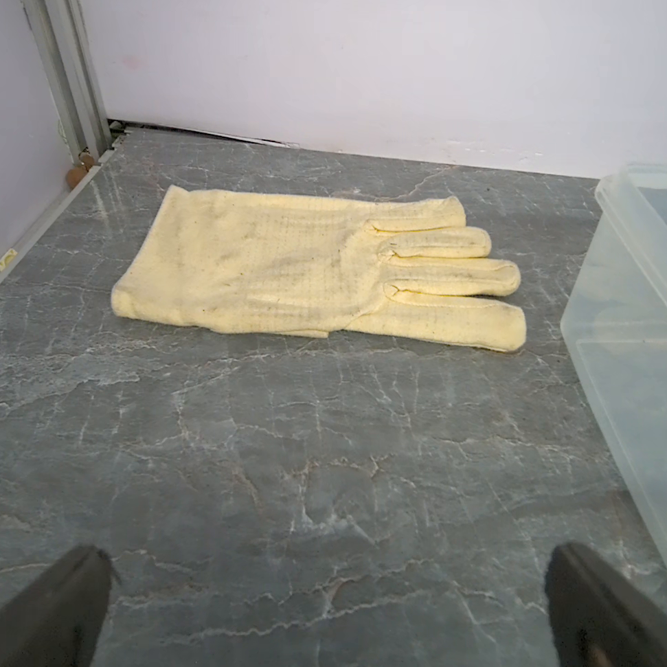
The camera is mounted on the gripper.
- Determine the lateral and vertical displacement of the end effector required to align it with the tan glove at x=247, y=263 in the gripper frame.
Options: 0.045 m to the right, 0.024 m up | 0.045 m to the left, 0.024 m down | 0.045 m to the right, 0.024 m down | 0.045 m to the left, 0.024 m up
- 0.045 m to the left, 0.024 m down
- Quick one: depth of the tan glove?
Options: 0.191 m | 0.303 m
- 0.303 m
